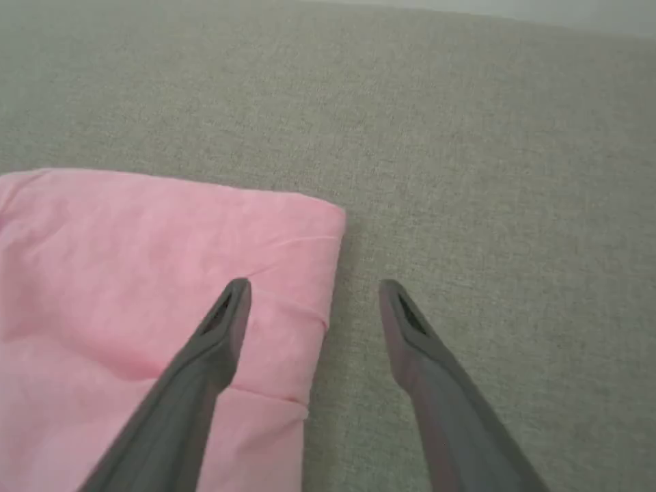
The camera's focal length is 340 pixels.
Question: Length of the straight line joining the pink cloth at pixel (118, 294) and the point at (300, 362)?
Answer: Around 3.4 inches

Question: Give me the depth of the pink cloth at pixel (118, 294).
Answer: Around 5.8 inches

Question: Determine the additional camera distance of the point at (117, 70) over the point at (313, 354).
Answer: Around 4.6 inches

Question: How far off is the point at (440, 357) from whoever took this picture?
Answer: Around 3.0 inches

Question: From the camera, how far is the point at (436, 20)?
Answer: Around 11.3 inches

